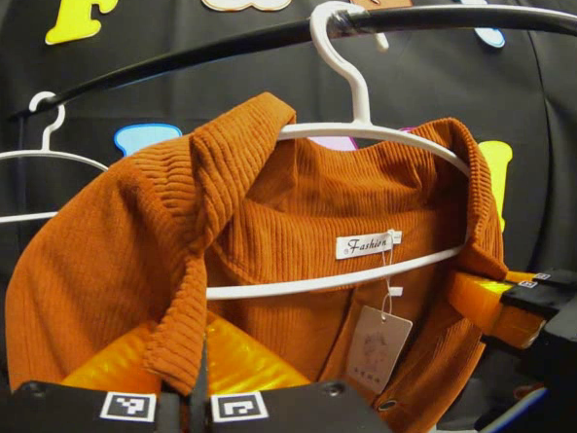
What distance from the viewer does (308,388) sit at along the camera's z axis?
0.081 meters

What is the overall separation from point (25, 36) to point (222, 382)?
3.380 ft

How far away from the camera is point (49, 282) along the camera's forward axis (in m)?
0.114

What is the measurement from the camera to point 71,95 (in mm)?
280

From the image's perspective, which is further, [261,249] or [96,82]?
[96,82]

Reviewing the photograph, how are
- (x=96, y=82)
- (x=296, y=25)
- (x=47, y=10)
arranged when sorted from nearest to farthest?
(x=296, y=25) < (x=96, y=82) < (x=47, y=10)

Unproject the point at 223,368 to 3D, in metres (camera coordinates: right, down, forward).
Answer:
(-0.017, 0.060, 0.095)

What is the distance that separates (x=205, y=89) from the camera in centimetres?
63.5

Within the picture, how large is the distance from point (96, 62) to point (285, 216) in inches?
28.67

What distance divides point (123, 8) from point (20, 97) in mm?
408

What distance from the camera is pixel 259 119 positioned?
0.443 feet

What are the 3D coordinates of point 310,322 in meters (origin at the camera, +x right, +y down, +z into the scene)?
(0.021, 0.087, 0.216)

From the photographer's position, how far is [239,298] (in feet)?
0.571

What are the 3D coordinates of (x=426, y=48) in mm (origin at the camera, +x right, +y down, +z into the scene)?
(441, -488, 705)

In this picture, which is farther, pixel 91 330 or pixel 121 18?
pixel 121 18

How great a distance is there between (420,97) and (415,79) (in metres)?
0.057

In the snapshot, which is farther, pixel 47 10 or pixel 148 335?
pixel 47 10

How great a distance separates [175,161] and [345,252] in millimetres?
135

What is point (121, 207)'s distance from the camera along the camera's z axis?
0.120 meters

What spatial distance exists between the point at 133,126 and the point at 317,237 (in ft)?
2.000

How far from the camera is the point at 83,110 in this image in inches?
23.11

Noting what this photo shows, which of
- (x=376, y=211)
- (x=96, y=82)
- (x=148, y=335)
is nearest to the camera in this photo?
(x=148, y=335)

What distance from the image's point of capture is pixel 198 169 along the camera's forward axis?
11.5 centimetres
